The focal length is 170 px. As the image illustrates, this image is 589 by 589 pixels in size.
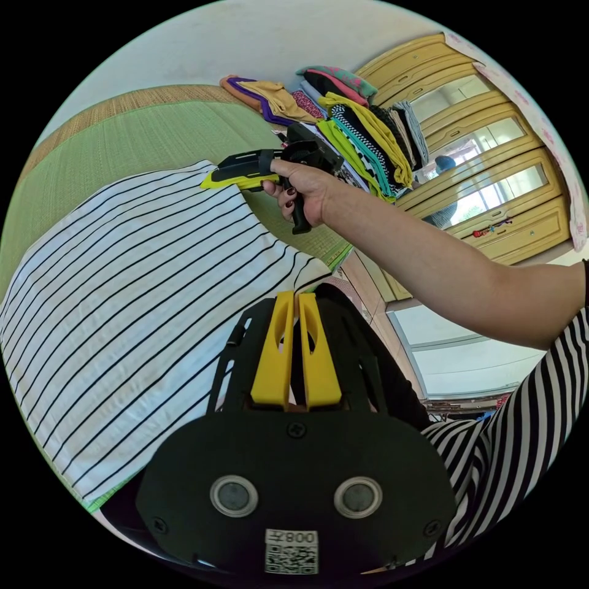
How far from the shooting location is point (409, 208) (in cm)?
112.6

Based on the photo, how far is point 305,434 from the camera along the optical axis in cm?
4.6

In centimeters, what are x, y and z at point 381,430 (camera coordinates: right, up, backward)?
(2.9, -4.4, -4.5)

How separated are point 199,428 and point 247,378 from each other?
0.03 m

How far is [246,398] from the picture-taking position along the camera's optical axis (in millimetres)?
62

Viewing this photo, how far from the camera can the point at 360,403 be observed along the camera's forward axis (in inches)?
2.32

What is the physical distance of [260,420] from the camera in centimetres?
5.0

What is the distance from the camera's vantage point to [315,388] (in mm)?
66

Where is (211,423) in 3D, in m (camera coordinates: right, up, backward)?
(-0.030, -0.043, -0.047)

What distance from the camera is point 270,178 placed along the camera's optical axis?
230mm

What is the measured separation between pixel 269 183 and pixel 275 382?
263 millimetres

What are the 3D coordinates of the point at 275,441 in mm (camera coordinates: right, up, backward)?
(-7, -45, -44)

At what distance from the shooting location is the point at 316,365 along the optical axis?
0.07 meters

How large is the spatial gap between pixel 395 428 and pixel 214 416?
64 mm

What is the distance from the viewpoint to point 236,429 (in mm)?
46

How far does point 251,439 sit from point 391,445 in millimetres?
46
